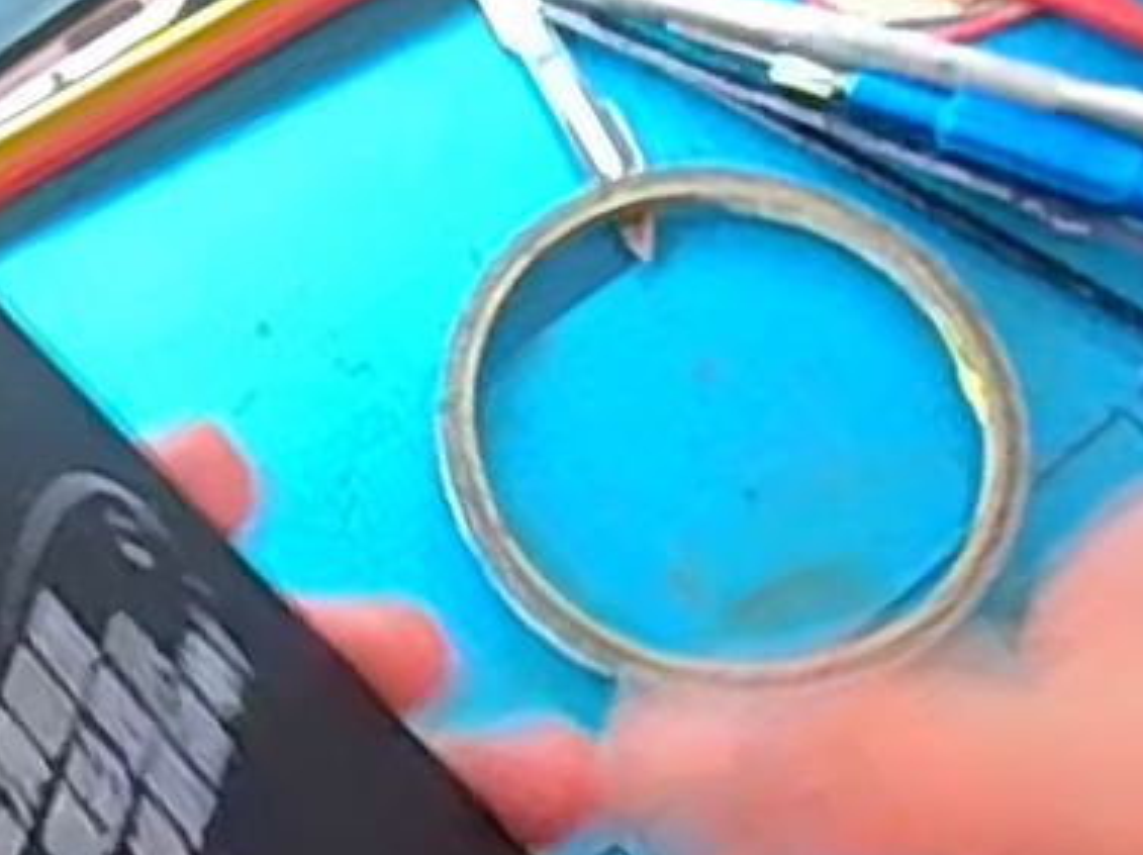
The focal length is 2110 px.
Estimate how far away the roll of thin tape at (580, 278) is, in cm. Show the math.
Edges: (437, 422), (1027, 422)
Physical span ≈ 8.8 cm
Span in pixels = 1027 - 437 = 590 px
Distance from the camera = focal length · physical span / span in pixels = 2110 · 8.8 / 590 = 31.5 cm
